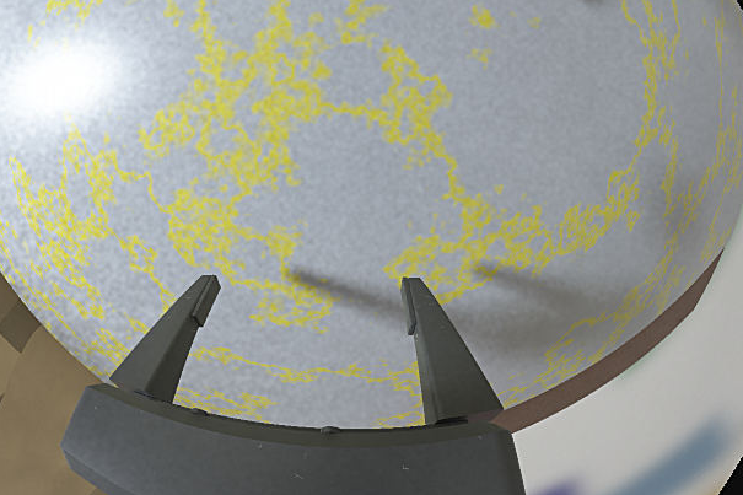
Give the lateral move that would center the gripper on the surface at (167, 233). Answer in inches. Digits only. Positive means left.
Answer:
3.3
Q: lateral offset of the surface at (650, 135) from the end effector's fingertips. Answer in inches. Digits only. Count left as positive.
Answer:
-9.2
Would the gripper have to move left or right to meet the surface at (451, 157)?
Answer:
right
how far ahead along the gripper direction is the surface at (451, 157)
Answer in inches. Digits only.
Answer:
1.2
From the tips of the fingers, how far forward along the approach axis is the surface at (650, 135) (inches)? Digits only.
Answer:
1.5
